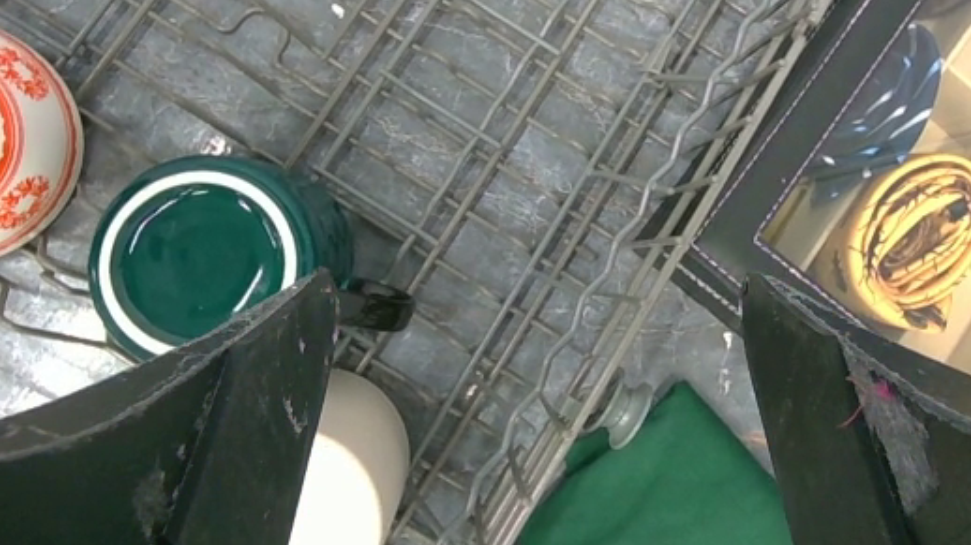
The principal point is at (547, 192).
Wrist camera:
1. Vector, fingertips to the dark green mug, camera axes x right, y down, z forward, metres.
(-0.124, -0.005, 0.117)
